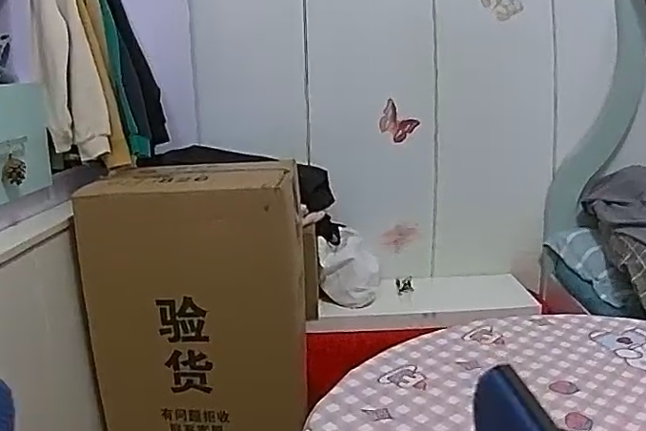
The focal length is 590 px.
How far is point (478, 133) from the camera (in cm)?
171.0
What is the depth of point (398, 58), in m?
1.702
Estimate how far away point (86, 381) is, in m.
1.258
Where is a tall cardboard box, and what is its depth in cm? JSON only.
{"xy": [191, 266], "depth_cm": 116.0}
